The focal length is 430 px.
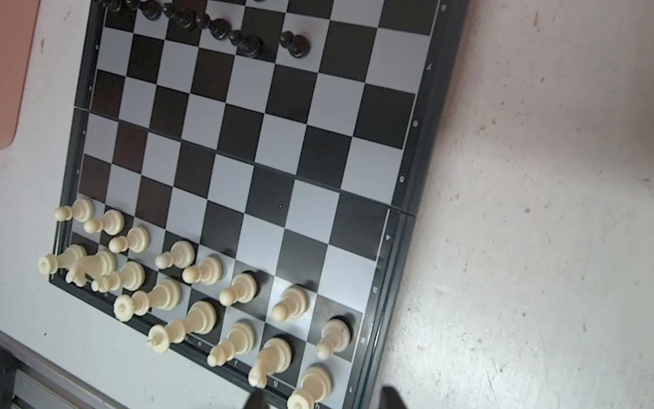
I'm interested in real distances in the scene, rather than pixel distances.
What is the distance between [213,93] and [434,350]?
188 millimetres

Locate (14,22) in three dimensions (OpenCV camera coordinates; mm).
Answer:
(-244, -133, 321)

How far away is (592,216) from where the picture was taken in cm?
21.0

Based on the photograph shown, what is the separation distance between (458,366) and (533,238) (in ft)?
0.248

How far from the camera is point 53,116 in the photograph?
1.109ft

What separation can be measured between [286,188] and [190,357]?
0.122 metres

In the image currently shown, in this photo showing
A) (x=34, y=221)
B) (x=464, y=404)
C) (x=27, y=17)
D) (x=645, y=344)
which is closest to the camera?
(x=645, y=344)

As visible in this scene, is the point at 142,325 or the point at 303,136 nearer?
the point at 303,136

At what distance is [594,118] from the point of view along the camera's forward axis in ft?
0.672

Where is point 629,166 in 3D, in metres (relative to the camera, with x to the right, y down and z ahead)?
(0.140, -0.017, 0.202)

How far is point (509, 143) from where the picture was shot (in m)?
0.219

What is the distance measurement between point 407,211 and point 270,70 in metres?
0.107

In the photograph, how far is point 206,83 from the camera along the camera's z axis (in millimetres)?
258

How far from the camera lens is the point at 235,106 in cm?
25.2

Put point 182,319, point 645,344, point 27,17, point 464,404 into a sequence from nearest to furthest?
1. point 645,344
2. point 464,404
3. point 182,319
4. point 27,17

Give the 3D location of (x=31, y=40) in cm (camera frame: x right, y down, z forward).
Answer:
(-24.3, -12.7, 34.0)

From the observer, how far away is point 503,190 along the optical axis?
223 millimetres

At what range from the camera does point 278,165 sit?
0.245 meters

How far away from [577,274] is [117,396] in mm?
323

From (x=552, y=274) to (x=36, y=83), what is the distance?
0.391 meters

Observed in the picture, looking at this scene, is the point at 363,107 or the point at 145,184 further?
the point at 145,184

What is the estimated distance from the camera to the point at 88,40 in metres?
0.290
